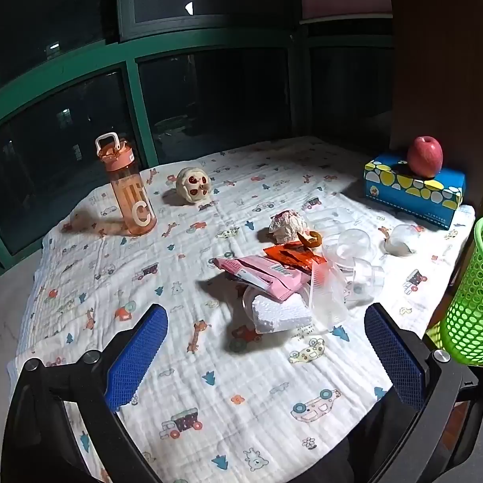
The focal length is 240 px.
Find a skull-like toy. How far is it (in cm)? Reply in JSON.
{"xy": [193, 186], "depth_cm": 54.6}
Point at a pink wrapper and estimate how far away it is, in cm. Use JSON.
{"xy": [264, 275], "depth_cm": 31.8}
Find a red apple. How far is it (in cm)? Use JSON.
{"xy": [425, 156], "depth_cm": 37.7}
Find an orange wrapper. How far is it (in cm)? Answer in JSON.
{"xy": [296, 259], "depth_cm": 36.0}
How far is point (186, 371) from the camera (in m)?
0.256
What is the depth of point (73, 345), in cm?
27.3
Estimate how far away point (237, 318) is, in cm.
31.7
